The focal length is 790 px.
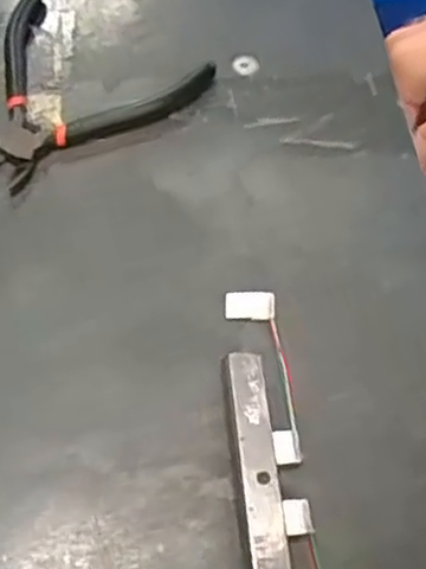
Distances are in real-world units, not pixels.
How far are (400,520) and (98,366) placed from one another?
0.423 feet

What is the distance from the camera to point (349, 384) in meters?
0.317

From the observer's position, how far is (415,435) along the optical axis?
311 millimetres

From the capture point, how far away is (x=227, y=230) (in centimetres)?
35.3

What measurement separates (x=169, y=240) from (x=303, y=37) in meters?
0.141

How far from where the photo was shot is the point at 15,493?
0.292 m

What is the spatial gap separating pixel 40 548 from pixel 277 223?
0.557 feet

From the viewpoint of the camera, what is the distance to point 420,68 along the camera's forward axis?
0.418 m

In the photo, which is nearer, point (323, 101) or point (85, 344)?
point (85, 344)

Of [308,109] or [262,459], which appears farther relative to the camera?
[308,109]

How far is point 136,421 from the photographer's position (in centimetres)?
30.8

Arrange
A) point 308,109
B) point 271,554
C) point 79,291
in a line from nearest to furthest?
point 271,554 < point 79,291 < point 308,109

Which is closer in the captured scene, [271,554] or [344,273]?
[271,554]

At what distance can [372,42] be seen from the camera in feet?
1.329

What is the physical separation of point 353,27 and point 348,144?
7.3cm

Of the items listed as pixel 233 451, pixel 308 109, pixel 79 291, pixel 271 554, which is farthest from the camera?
pixel 308 109

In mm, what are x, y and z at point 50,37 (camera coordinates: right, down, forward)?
(-86, -130, 406)

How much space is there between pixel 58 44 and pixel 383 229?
0.631 ft

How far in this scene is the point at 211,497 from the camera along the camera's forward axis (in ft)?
0.973

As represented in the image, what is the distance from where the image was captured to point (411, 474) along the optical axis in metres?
0.304

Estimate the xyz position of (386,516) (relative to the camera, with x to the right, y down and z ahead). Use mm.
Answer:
(64, 86, 297)

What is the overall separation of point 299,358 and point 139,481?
0.081m

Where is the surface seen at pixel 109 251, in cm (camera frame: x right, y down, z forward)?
(-4.6, -1.4, 34.4)
